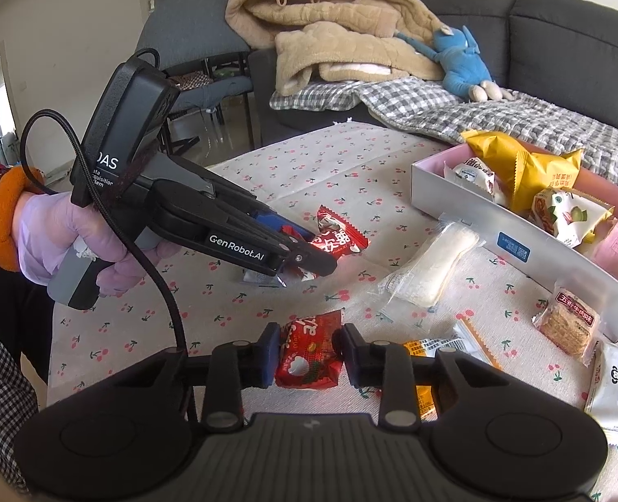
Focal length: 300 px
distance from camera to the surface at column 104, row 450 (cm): 3.8
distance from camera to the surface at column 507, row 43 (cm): 61.8
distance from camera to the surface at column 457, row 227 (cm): 21.7
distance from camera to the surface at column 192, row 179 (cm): 19.7
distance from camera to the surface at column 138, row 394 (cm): 5.8
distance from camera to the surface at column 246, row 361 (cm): 9.6
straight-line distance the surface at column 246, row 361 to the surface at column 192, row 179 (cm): 14.7
